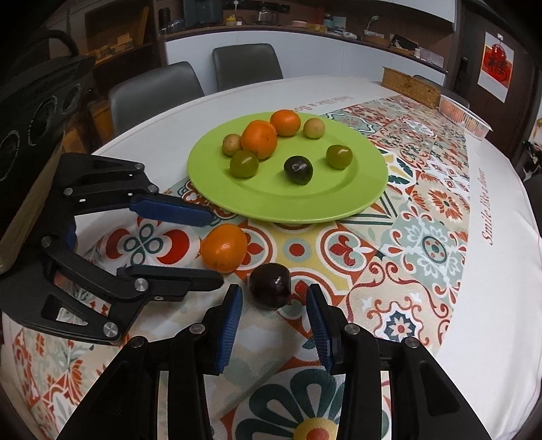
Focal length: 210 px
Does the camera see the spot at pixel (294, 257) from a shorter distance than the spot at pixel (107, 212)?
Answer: yes
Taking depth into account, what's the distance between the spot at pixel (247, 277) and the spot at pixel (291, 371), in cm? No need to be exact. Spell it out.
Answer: seven centimetres
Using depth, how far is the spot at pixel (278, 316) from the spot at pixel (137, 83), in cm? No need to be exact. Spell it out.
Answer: ninety-one centimetres
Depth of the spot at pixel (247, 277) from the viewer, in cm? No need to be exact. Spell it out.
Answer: fifteen centimetres
